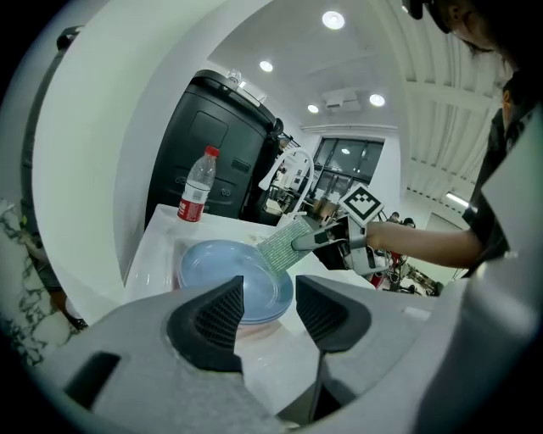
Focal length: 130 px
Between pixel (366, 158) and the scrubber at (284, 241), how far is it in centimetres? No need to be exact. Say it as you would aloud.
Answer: six hundred forty-six centimetres
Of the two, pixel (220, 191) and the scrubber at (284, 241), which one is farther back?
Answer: pixel (220, 191)
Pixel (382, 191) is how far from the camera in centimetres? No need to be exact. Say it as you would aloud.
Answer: three hundred sixty-nine centimetres
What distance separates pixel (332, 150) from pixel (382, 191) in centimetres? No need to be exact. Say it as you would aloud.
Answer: three hundred forty-one centimetres
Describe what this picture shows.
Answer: A wide-angle view past dark gripper jaws shows a blue plate on a white surface, with a bottle behind it and a person's arm at a second gripper holding a green scrubbing pad.
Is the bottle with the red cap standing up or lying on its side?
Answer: The bottle is standing upright.
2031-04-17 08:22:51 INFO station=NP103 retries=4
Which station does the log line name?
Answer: NP103
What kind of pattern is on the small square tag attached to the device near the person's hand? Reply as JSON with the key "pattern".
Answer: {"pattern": "black and white blocky marker"}
